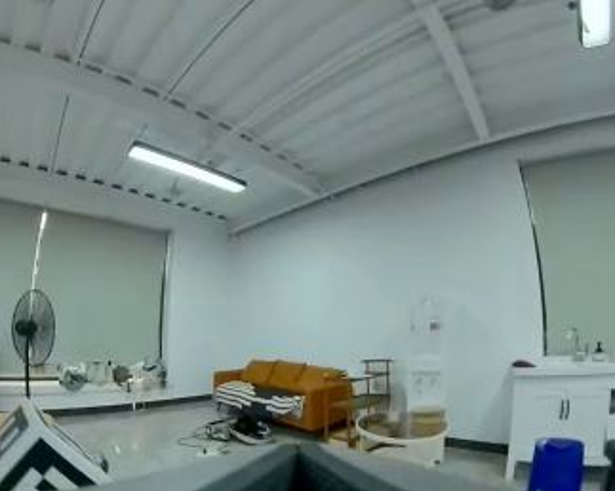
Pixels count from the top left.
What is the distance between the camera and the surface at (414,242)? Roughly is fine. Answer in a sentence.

That's 2.9 meters.

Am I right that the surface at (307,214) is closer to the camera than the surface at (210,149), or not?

No.

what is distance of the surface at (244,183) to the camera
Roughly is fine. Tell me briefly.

Approximately 3.0 meters.

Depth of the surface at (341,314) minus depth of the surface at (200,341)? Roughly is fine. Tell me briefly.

Close to -0.8 meters.

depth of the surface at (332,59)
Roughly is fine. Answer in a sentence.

That's 1.9 meters.

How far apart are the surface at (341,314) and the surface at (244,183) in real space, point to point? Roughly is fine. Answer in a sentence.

They're about 1.8 meters apart.

